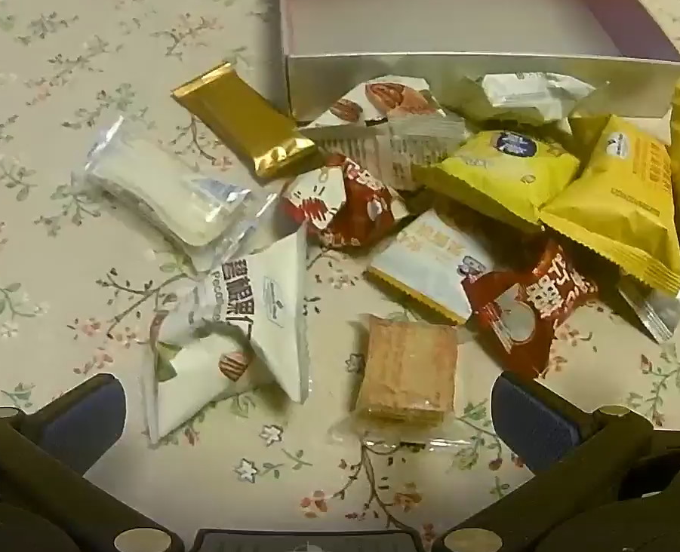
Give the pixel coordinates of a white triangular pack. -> (x=234, y=348)
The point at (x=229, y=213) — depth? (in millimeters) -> I'd estimate 258 millimetres.
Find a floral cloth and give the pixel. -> (x=7, y=62)
